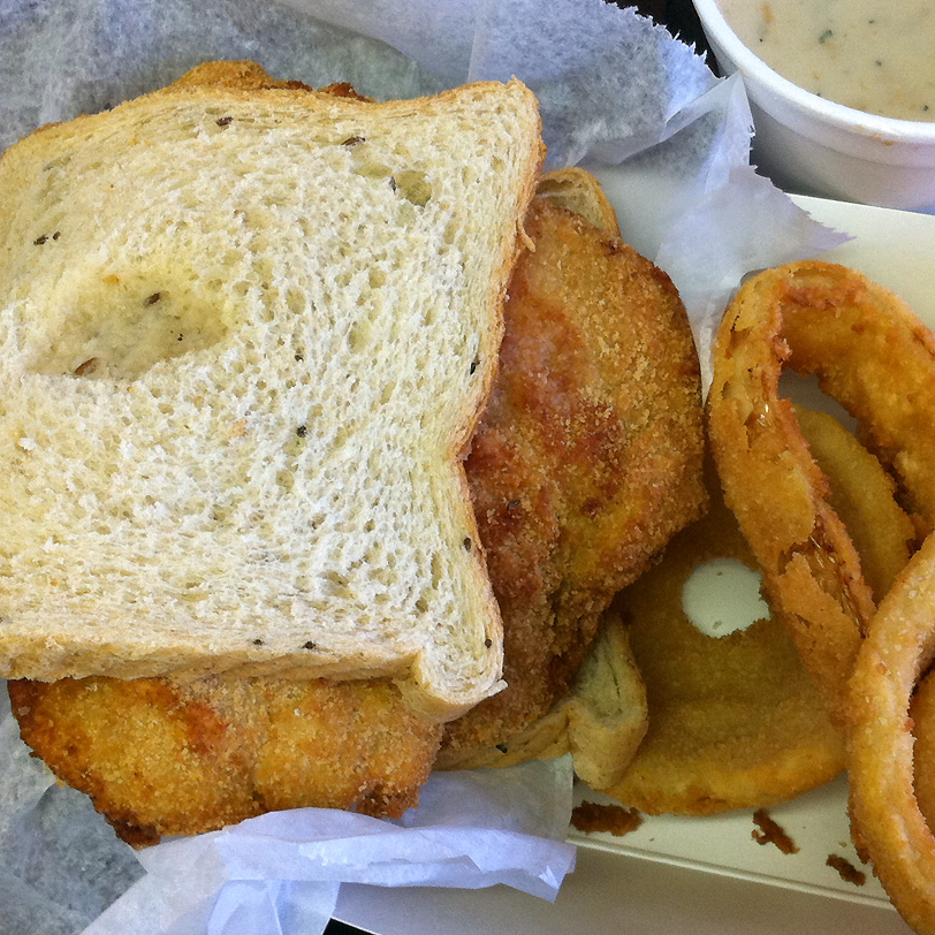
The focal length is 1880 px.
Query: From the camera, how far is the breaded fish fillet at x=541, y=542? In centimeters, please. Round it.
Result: Approximately 37 centimeters.
